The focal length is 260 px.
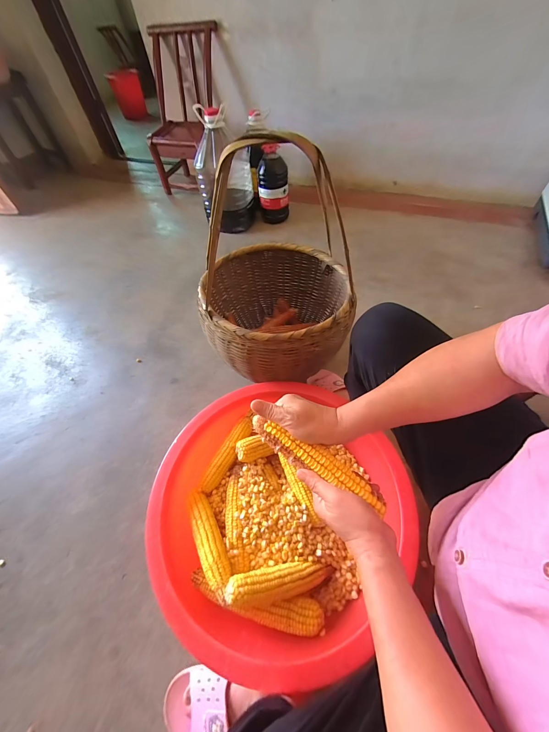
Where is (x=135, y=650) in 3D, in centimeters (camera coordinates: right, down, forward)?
(-27.5, 56.3, 52.4)

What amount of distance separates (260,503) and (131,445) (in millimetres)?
441

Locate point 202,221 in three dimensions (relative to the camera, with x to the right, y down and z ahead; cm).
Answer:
(-39.2, -78.6, 143.7)

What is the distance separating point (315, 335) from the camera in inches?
22.98

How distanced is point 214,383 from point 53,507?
51.6 centimetres

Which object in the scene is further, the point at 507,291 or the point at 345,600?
the point at 507,291

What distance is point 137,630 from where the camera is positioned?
0.538 meters

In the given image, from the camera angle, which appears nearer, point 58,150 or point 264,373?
point 264,373

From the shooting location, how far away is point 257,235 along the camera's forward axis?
135.1 cm

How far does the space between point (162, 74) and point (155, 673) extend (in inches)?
90.33

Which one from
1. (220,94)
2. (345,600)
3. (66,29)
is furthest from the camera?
(66,29)

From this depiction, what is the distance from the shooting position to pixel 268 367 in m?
0.633

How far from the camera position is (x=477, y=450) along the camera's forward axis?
0.421 meters

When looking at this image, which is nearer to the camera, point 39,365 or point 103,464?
point 103,464

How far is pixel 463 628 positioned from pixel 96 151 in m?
2.978

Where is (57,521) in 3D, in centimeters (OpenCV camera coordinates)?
(-54.2, 38.9, 66.1)

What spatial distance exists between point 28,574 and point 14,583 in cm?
2.7

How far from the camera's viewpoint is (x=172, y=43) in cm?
126.3

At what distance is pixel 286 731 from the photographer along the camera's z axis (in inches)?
8.73

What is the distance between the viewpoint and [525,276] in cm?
105.7

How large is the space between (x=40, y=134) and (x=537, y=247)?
300.9 centimetres

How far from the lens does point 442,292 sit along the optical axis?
1.056 metres

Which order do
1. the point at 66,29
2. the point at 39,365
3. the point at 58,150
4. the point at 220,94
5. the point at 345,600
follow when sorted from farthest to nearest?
1. the point at 58,150
2. the point at 66,29
3. the point at 220,94
4. the point at 39,365
5. the point at 345,600
